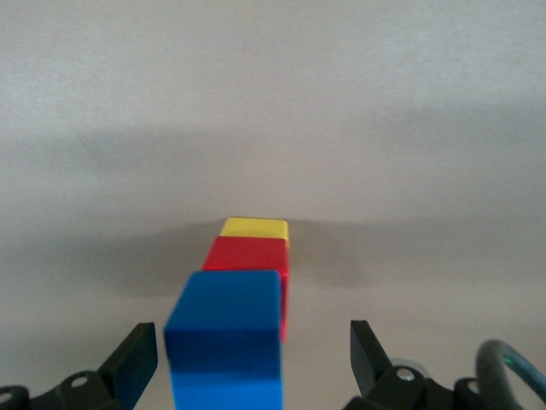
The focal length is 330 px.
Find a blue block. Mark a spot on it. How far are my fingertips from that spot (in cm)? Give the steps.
Where the fingertips would meet: at (253, 326), depth ≈ 16.4 cm
Blue block: at (223, 343), depth ≈ 13.9 cm
Forward = object depth − fingertip depth = 13.9 − 16.4 = -2.5 cm
Right of the fingertips ≈ -1.1 cm
Down from the fingertips ≈ -0.2 cm
Straight-line distance = √(forward² + right² + down²) = √((-2.5)² + (-1.1)² + (-0.2)²) = 2.7 cm
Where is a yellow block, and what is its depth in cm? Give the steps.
Position in the image: (235, 226)
Edges: (224, 225), (287, 231)
Apparent size = √((287 − 224)² + (231 − 225)²) = 63 px
Actual size ≈ 4.9 cm
Depth = focal length × actual size ÷ apparent size = 330 × 4.9 ÷ 63 = 25.7 cm
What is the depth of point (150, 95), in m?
0.24
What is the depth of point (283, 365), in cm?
31.8
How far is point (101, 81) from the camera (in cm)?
24.3
